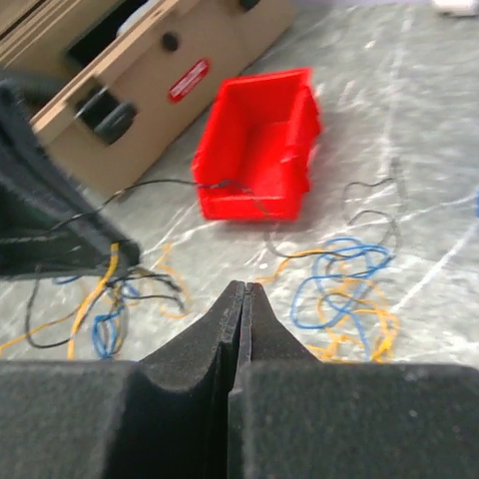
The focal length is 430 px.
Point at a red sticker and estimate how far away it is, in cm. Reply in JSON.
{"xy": [184, 85], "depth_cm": 60.1}
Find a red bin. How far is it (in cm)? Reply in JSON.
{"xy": [263, 124], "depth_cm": 59.6}
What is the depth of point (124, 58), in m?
0.502
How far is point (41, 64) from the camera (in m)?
0.646
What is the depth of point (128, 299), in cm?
53.9
